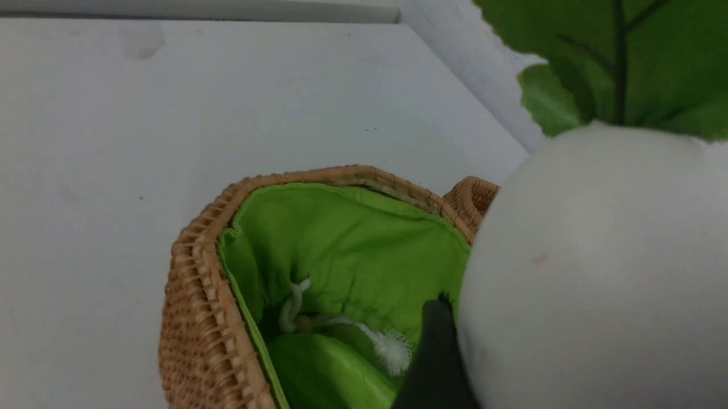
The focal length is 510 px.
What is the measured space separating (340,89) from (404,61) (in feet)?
0.498

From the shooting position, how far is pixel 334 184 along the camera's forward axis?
1.020 feet

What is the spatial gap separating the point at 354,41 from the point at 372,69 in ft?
0.226

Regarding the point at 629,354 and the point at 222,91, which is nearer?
the point at 629,354

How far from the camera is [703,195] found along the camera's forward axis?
0.075 meters

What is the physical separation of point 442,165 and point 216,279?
39.3 centimetres

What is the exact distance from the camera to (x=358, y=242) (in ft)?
1.065

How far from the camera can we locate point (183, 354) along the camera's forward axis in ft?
0.841

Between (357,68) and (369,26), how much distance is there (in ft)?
0.440

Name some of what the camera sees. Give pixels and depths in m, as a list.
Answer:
- basket (193, 318): 0.231 m
- radish (597, 272): 0.077 m

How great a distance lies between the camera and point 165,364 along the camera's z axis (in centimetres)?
29.9

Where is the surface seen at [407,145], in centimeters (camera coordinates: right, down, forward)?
(3.8, -8.0, 60.0)

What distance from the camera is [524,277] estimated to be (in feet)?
0.276

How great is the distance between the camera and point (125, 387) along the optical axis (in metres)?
0.317

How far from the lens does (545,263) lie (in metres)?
0.082

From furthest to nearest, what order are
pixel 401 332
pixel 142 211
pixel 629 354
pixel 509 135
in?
pixel 509 135 → pixel 142 211 → pixel 401 332 → pixel 629 354

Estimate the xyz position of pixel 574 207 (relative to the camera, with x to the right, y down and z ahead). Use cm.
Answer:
(3.1, -0.1, 8.2)

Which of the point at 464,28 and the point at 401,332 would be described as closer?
the point at 401,332
